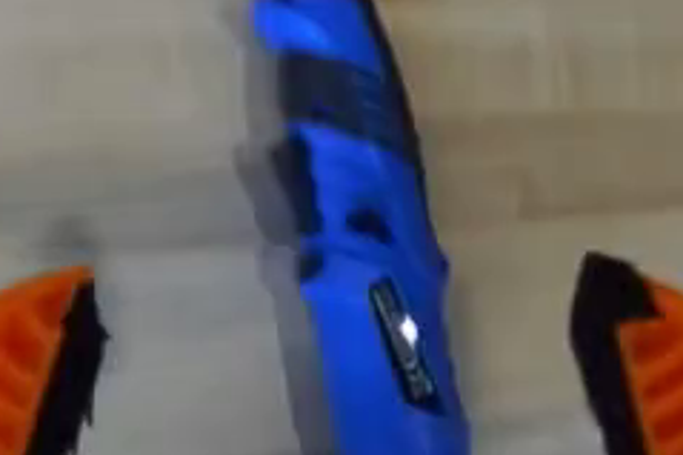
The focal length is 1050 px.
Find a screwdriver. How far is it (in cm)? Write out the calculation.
Position in the image: (347, 153)
Edge pixels: (306, 304), (446, 272)
Span in pixels = sqrt((446 - 306)**2 + (304 - 272)**2) = 144 px
Real span ~ 4.9 cm
Depth = focal length * real span / span in pixels = 1050 * 4.9 / 144 = 35.7 cm
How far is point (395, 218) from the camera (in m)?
0.354
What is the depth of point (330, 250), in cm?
34.9
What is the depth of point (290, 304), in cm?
38.0
